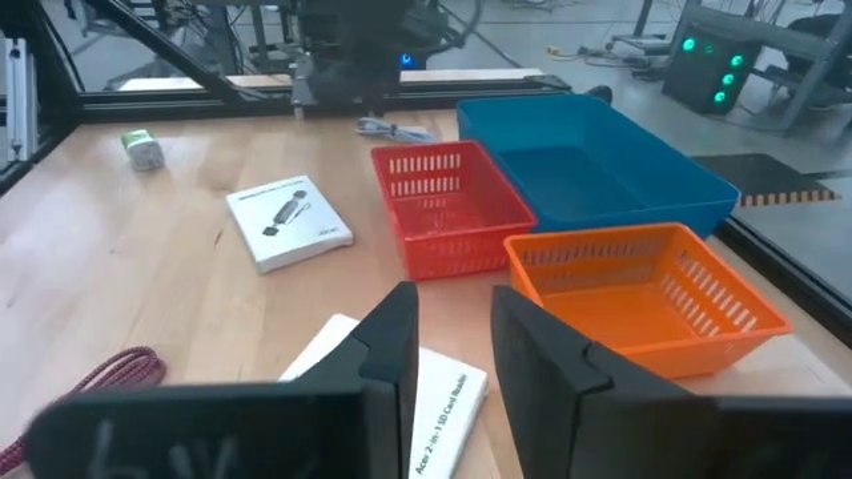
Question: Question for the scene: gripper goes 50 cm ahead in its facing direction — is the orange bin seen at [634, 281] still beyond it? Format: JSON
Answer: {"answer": false}

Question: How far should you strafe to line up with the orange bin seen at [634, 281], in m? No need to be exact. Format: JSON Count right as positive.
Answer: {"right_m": 0.17}

